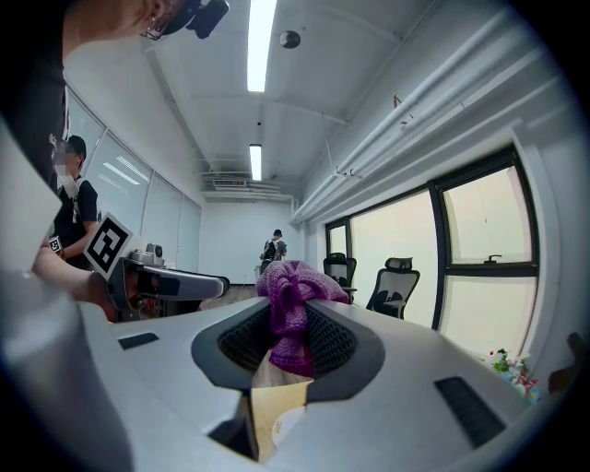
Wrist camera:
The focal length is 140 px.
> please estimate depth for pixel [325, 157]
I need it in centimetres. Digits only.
265.2
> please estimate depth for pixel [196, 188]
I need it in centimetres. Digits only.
323.4
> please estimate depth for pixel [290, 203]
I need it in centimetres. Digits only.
448.5
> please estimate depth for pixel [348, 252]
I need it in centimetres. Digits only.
254.6
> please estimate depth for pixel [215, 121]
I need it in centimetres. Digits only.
196.9
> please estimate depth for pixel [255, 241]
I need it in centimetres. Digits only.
410.1
